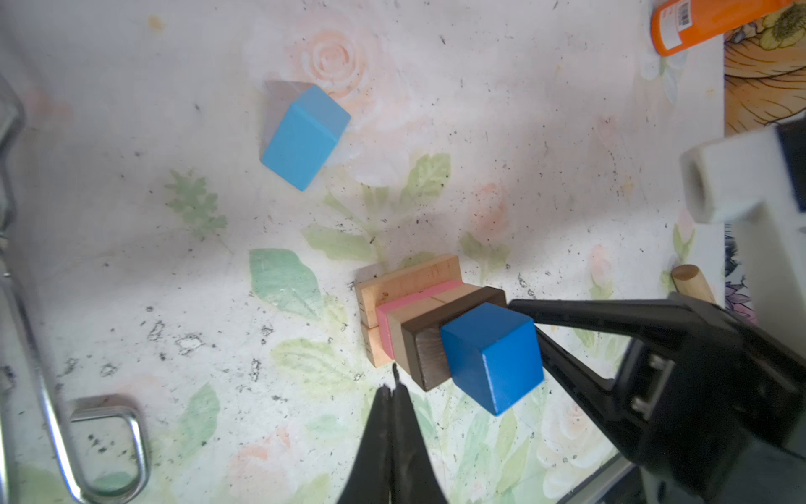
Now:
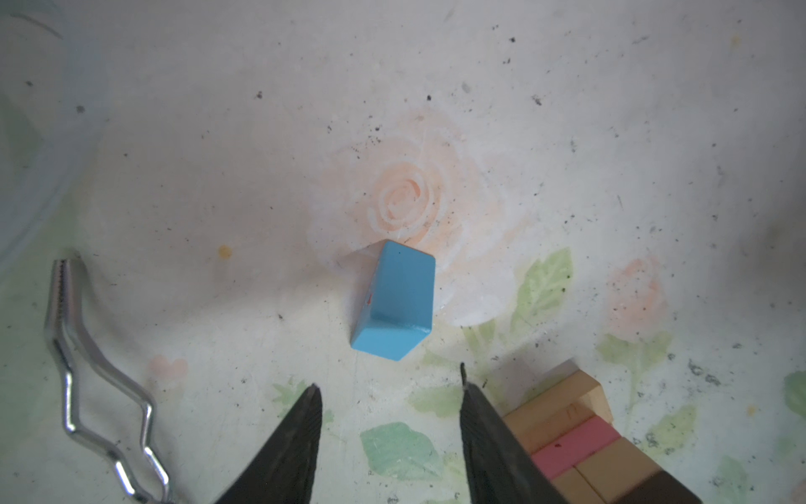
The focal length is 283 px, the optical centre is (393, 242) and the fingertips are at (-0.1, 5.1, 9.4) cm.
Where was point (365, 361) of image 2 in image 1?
[271, 181]
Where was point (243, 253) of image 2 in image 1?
[175, 33]
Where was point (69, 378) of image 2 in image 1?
out of view
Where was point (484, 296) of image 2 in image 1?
[384, 165]
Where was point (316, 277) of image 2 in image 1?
[243, 87]
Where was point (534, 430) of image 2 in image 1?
[406, 278]
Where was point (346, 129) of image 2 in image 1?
out of view
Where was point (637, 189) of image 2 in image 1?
[497, 133]
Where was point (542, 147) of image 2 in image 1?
[441, 73]
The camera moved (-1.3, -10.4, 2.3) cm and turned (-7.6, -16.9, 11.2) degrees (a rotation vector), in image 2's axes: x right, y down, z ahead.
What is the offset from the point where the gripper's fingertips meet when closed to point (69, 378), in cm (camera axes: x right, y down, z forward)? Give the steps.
Same point in image 1: out of view, so can't triangulate
Depth ≈ 11.8 cm
Right of the camera ≈ -13.5 cm
Down from the camera ≈ 5.3 cm
From the fingertips = (right, down, depth) − fingertips = (-13.5, 5.3, 11.8) − (-0.1, 5.1, 9.4) = (-13.4, 0.2, 2.4) cm
Between the fingers? no
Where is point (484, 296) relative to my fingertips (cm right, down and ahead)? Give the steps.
Same point in image 1: (384, 165)
Lens distortion: small
Without the rotation = (384, 165) rotated by (7.6, 16.9, -11.2) degrees = (450, 115)
Shift in y = 115 − 296 = -181 px
Pixels from centre = 115 − 242 = -127 px
Depth = (focal length × move down − pixels from centre × move ahead) / shift = (283 × (-10.4) − (-127) × 2.3) / (-181) = (-2943.2 − (-292.1)) / (-181) = -2651.1 / (-181) = 14.6 cm
Right of the camera ≈ 4.7 cm
Down from the camera ≈ 2.6 cm
From the fingertips = (right, down, depth) − fingertips = (4.7, 2.6, 14.6) − (-0.1, 5.1, 9.4) = (4.8, -2.5, 5.2) cm
Between the fingers? no
